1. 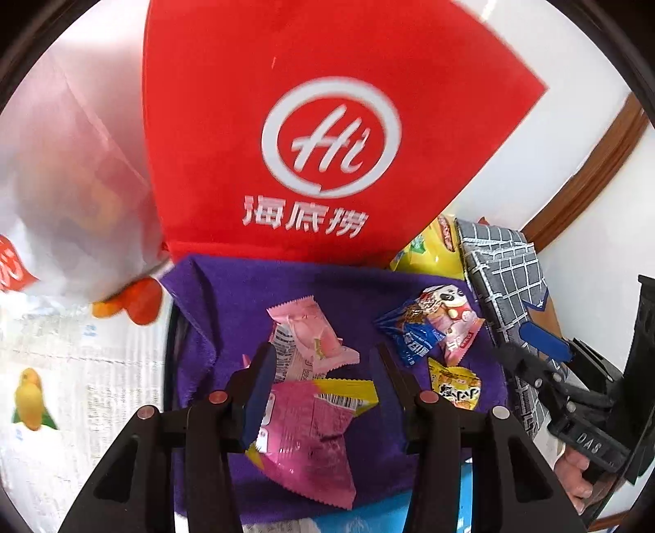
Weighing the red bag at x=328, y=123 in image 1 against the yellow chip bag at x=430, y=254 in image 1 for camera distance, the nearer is the red bag.
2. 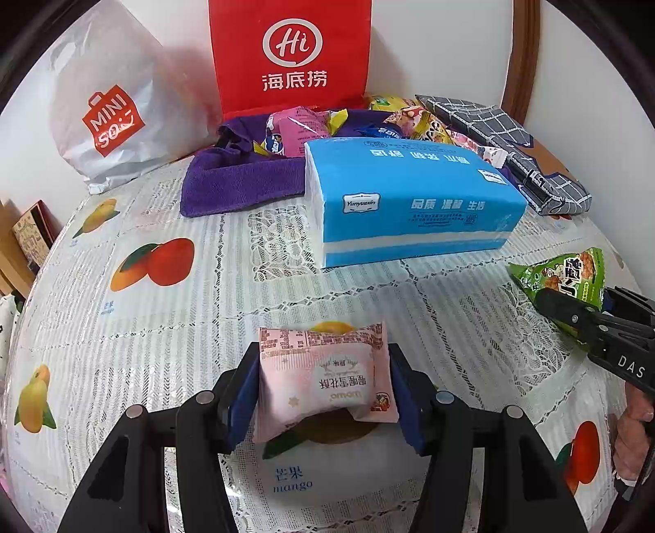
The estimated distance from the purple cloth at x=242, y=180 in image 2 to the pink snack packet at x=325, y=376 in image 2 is 165 mm.
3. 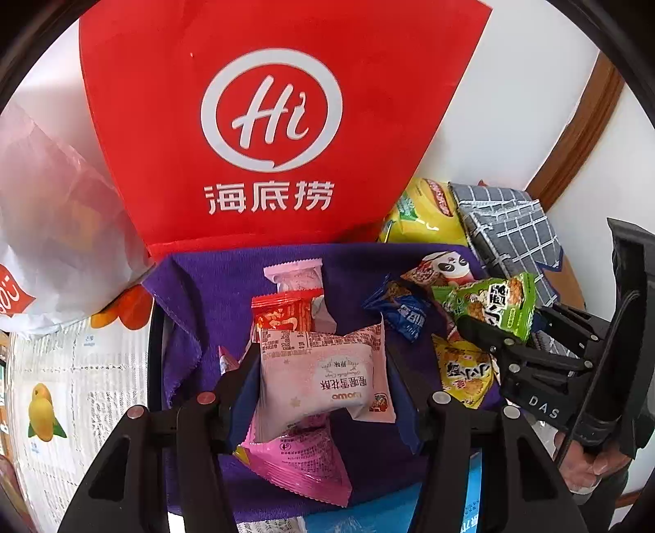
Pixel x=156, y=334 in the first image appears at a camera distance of 184 mm.
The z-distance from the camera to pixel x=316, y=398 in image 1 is 144 mm.
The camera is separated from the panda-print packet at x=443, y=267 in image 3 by 218 mm.
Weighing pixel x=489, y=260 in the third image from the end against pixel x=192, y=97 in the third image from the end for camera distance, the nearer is pixel x=192, y=97 in the third image from the end.
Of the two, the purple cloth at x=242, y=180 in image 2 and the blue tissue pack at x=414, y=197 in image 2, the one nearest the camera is the blue tissue pack.
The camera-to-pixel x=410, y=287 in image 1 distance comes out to 268 mm.
